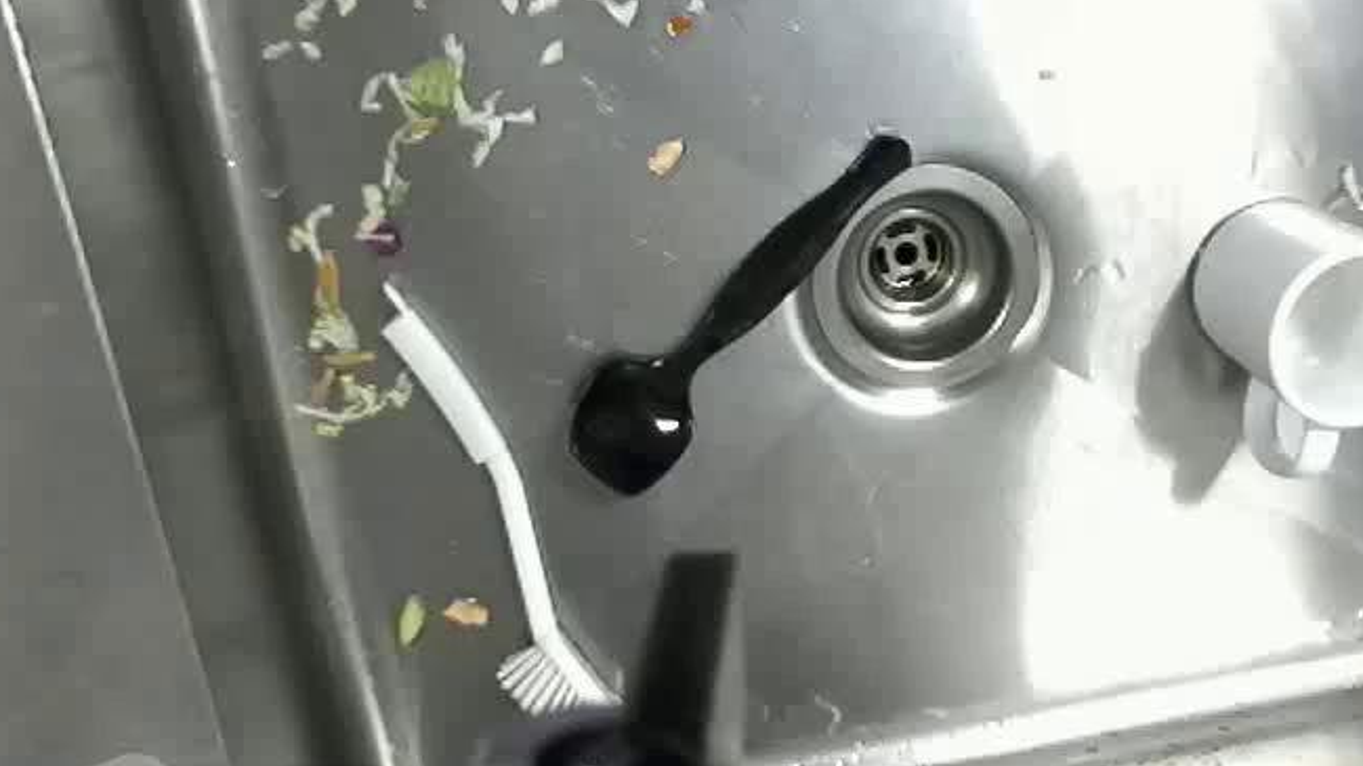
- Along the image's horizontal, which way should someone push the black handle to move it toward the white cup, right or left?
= right
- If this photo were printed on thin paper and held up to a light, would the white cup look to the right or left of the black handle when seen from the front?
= right
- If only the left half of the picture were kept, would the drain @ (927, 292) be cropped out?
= yes
